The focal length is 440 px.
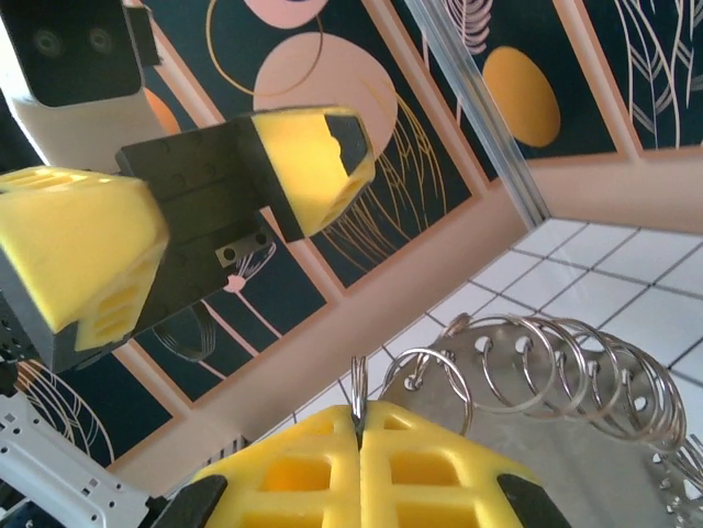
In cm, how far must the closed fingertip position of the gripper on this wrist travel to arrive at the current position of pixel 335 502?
3.7

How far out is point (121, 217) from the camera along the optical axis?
3.81 inches

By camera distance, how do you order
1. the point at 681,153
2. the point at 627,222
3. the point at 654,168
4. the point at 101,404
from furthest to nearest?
the point at 101,404 → the point at 627,222 → the point at 654,168 → the point at 681,153

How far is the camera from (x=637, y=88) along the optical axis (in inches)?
20.65

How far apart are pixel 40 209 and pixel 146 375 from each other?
757 mm

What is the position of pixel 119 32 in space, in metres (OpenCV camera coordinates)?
(-0.090, -0.092, 0.167)

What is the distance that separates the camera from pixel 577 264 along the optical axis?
2.137 ft

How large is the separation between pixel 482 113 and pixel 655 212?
1.103ft

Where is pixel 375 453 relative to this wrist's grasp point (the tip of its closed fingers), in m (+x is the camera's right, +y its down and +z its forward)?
(0.002, -0.005, -0.025)

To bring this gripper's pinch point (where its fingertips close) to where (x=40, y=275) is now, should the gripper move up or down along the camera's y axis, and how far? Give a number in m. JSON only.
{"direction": "up", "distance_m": 0.033}

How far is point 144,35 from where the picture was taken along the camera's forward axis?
17.7 cm

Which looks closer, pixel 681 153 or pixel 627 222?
pixel 681 153

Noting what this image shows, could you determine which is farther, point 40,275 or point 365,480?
point 40,275

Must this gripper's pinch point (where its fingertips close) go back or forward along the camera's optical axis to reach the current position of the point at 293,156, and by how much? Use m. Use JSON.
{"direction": "forward", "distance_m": 0.086}

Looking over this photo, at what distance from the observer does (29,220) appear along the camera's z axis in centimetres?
9.5

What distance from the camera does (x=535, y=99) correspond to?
69.1 centimetres

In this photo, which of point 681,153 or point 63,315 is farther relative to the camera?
point 681,153

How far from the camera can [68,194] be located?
0.10m

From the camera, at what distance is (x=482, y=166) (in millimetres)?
839

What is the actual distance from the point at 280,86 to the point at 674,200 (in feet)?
2.01

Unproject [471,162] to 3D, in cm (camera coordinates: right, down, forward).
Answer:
(23.2, -20.4, 83.3)

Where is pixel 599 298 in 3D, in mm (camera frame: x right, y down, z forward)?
(324, 39, 564)

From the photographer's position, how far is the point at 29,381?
72.0 centimetres

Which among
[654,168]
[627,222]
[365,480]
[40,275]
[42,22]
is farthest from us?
[627,222]

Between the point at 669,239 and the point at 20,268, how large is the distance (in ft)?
2.28

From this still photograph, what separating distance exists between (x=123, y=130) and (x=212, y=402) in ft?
2.33

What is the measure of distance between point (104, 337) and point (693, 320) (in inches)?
21.35
